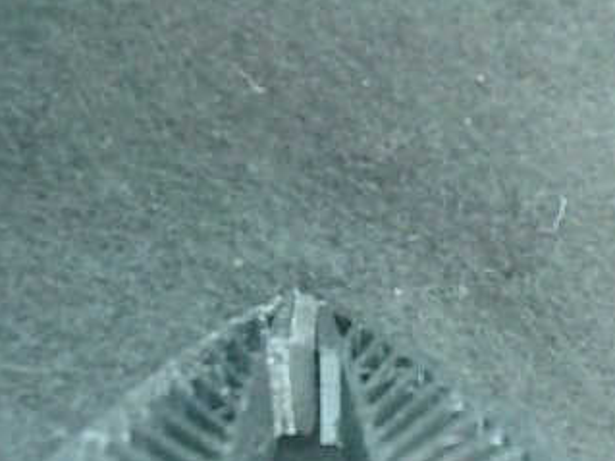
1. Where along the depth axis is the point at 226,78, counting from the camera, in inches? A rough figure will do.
The depth is 5in.
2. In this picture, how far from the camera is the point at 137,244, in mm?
Looks like 121mm.
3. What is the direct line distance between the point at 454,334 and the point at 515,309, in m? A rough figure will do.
Roughly 0.01m.
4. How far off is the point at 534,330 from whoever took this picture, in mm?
About 124mm.
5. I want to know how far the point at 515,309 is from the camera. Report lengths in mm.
Approximately 123mm.
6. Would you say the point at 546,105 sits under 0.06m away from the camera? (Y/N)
N
